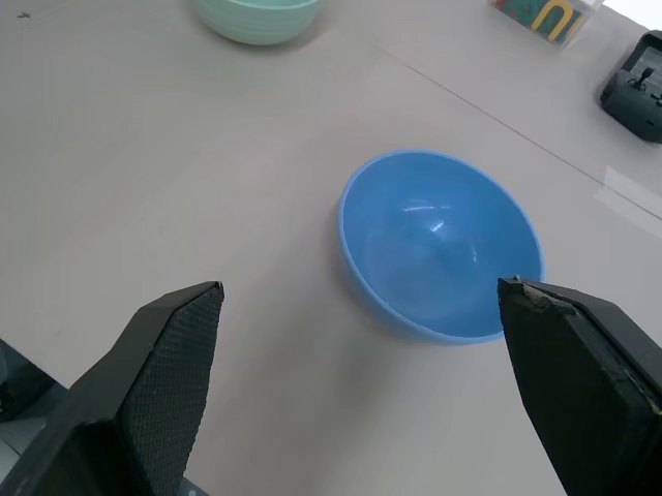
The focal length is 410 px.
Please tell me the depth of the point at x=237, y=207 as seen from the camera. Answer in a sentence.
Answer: The estimated depth of the point at x=237, y=207 from the camera is 27.9 cm.
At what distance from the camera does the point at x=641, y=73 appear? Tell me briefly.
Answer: The scene depth at the point at x=641, y=73 is 46.2 cm.
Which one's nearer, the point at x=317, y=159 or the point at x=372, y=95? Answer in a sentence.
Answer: The point at x=317, y=159 and the point at x=372, y=95 differ in depth, and the closer of them is the point at x=317, y=159.
